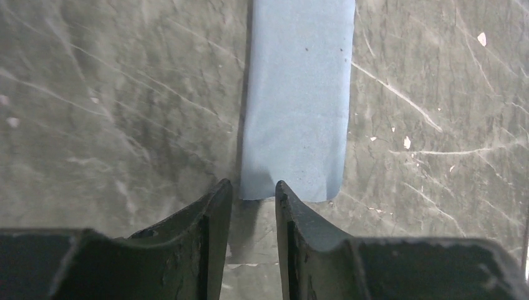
Should the TCP slide left or right to align with the light-blue cloth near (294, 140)?
a. right
b. left
Answer: a. right
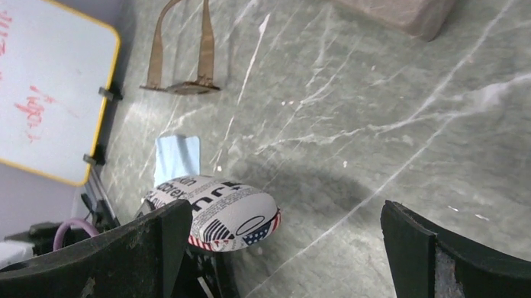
Should the TCP slide left or right to align with the light-blue cloth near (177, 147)?
a. left
b. right
Answer: a. left
